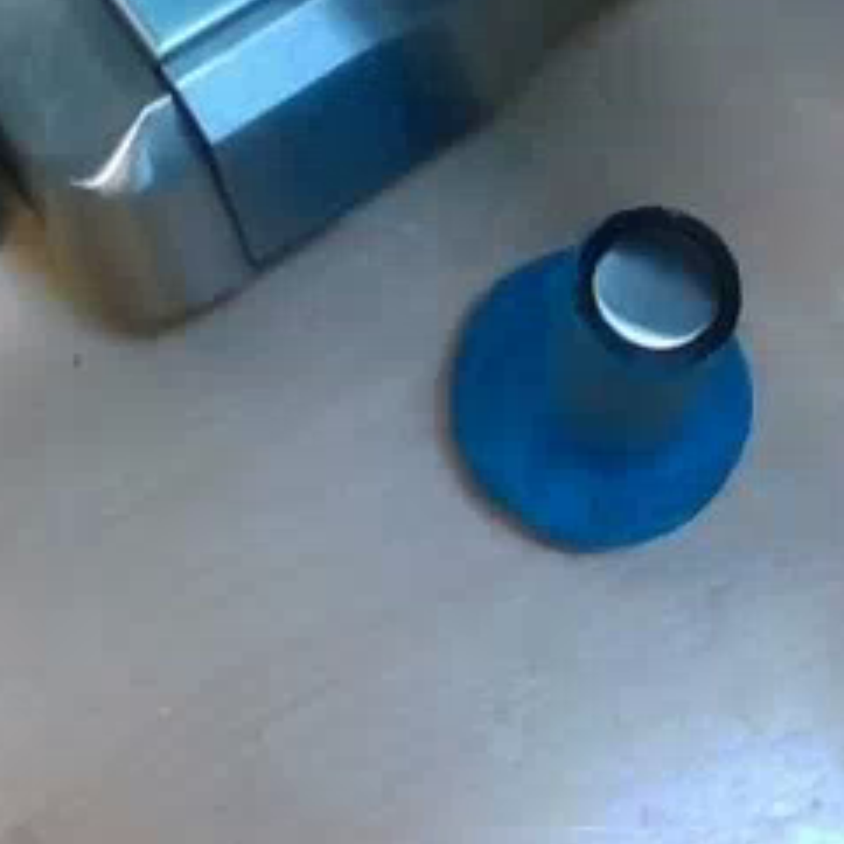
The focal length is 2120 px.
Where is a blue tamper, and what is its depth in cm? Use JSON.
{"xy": [597, 369], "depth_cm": 30.1}
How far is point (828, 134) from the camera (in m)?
0.380
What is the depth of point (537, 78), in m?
0.379
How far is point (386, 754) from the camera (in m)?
0.340
